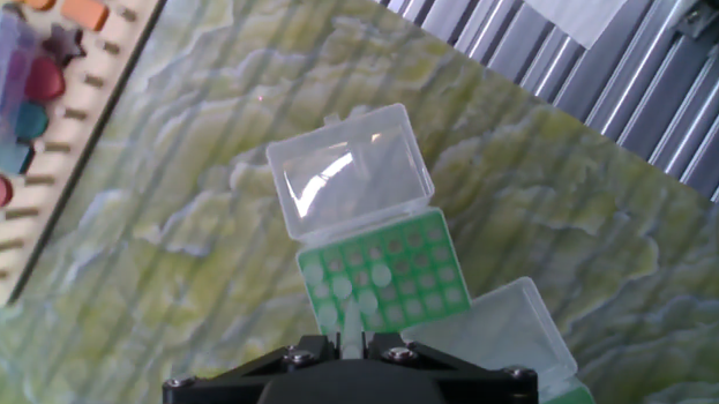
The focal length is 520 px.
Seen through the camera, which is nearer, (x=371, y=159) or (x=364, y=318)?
(x=364, y=318)

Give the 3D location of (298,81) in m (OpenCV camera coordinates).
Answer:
(-0.063, -0.124, 0.536)

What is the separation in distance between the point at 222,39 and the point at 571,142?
0.375 m

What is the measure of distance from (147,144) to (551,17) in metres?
0.436

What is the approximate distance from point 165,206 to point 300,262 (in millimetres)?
210

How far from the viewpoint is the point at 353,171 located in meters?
0.542

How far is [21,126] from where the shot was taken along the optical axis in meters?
0.521

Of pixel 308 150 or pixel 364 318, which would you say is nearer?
pixel 364 318

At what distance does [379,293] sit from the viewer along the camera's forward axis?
0.416 meters

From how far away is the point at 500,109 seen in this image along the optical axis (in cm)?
53.9

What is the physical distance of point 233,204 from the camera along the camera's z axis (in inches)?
21.55

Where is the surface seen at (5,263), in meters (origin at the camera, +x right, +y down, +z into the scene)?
(-0.369, 0.064, 0.546)

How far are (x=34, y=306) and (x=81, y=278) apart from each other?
2.35 inches

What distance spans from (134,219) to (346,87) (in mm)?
262

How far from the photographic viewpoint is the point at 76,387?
564mm

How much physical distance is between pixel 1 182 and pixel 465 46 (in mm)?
491

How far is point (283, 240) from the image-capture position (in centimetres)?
55.1

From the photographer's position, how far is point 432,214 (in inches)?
16.34

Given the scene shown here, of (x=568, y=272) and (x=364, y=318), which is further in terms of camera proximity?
(x=568, y=272)

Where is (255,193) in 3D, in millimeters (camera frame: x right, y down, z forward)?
(-109, -9, 547)

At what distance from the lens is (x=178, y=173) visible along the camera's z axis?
1.787 feet
